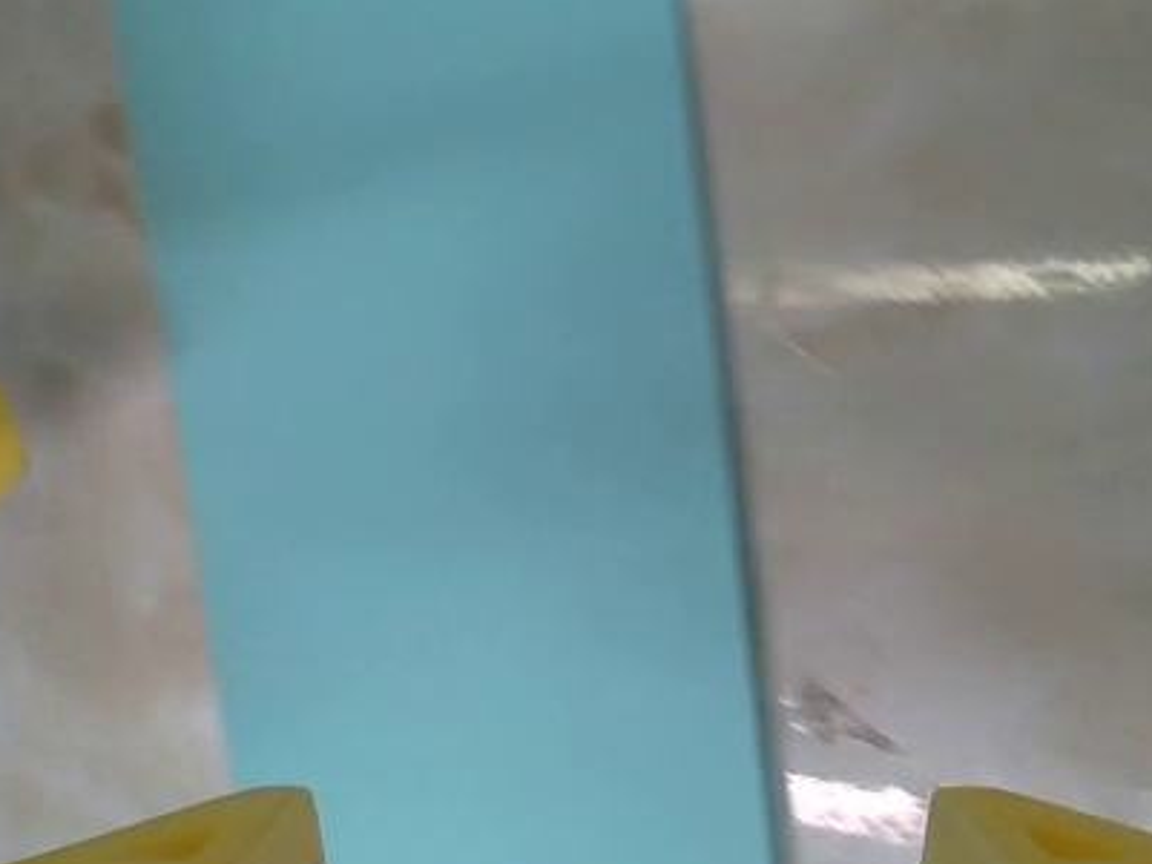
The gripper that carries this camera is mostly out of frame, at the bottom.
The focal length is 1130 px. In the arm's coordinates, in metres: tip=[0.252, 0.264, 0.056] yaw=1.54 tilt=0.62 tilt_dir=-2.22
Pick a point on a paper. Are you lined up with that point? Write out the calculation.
Paper: pixel (446, 345)
Where the gripper would land if it went straight down: (820, 678)
Gap right in the picture ~ -0.053 m
Gap up in the picture ~ 0.038 m
Picture right, in the arm's axes = (cos(yaw), sin(yaw)) = (cos(1.54), sin(1.54)) = (0.031, 1.000)
Picture up, in the arm's axes = (-sin(yaw), cos(yaw)) = (-1.000, 0.031)
Move = gap right * picture right + gap up * picture up = -0.053 * (0.031, 1.000) + 0.038 * (-1.000, 0.031) = (-0.040, -0.052) m
Target = tip + move = (0.252, 0.264) + (-0.040, -0.052) = (0.212, 0.212) m
Length of the move = sqrt((-0.040)**2 + (-0.052)**2) = 0.066 m
Lined up (within 0.02 m)? 0.066 >= 0.02, so no
